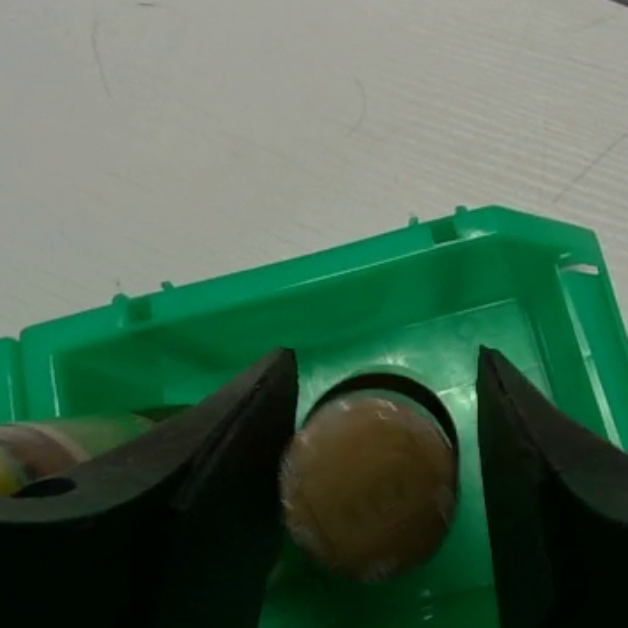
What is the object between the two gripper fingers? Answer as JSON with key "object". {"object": "round item with a tan-brown top"}
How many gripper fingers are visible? two fingers
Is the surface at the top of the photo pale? Yes, it is pale
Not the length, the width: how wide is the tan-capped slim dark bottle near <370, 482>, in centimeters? about 2.7cm
